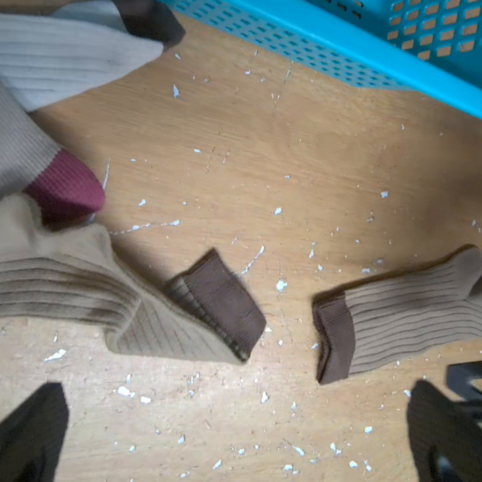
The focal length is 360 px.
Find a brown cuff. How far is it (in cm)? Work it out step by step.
Position in the image: (331, 314)
Endpoints: (332, 297), (337, 380)
Span in the image = √((337 − 332)² + (380 − 297)²) = 83 px
True span ≈ 6.5 cm
Distance = focal length × true span ÷ span in the image = 360 × 6.5 ÷ 83 = 28.2 cm
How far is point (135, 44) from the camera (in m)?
0.194
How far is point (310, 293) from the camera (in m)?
0.286
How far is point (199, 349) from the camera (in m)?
0.239
